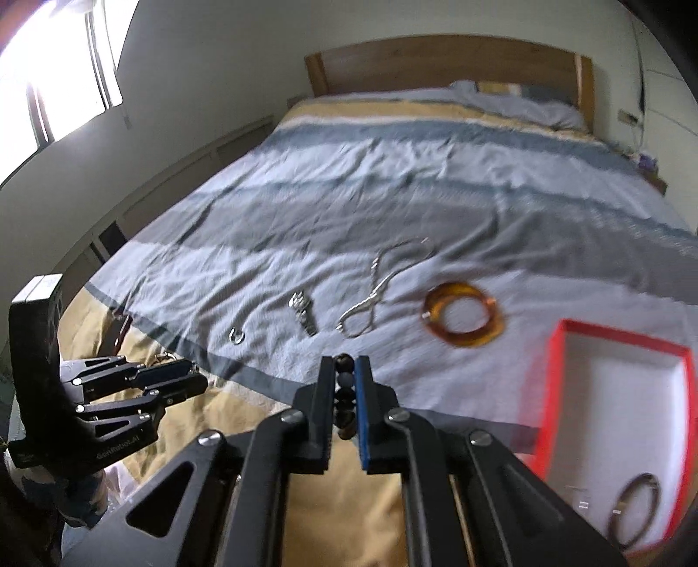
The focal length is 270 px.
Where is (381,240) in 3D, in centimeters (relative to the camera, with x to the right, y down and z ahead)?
(4.8, -7.2, 35.5)

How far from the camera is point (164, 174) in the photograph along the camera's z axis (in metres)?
1.140

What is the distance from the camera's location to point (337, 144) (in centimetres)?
79.9

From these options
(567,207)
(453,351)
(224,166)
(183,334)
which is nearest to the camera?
(453,351)

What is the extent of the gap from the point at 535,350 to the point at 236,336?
12.39 inches

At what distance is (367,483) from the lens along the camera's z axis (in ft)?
0.517

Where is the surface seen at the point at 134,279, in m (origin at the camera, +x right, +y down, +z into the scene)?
(-0.456, -0.031, 0.445)

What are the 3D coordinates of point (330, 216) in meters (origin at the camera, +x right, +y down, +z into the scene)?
(-0.024, -0.127, 0.429)

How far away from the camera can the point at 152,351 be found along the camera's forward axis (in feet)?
0.976

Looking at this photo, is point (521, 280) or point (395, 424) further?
point (521, 280)

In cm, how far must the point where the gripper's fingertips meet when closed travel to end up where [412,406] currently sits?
10.1

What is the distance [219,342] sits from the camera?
287 mm

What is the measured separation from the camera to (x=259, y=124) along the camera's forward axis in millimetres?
1674

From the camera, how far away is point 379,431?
2.92 inches

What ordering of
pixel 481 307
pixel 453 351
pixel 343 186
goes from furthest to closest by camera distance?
pixel 343 186 > pixel 481 307 > pixel 453 351

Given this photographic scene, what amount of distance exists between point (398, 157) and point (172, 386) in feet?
2.135

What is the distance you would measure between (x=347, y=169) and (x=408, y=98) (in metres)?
0.885

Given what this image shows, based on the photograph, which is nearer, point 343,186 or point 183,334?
point 183,334

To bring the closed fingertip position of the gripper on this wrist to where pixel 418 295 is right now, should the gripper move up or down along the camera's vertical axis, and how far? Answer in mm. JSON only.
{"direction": "up", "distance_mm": 35}

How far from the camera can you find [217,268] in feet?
1.297

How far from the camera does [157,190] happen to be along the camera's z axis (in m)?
1.128

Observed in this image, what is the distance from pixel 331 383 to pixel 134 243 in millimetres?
816

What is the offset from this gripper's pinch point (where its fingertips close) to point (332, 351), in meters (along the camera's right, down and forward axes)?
(-0.013, 0.017, 0.119)

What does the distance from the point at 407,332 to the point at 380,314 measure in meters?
0.035

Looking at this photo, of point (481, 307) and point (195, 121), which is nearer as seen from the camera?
point (481, 307)

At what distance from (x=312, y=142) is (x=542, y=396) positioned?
1.024 meters

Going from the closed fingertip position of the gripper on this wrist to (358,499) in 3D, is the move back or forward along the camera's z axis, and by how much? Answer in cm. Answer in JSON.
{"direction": "forward", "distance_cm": 2.1}
